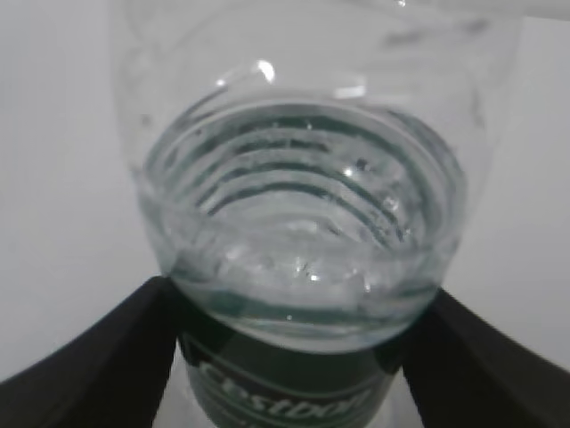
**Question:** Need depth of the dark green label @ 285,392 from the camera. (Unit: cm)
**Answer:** 8

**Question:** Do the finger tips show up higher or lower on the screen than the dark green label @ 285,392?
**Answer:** higher

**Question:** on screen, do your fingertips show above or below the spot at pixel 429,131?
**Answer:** below

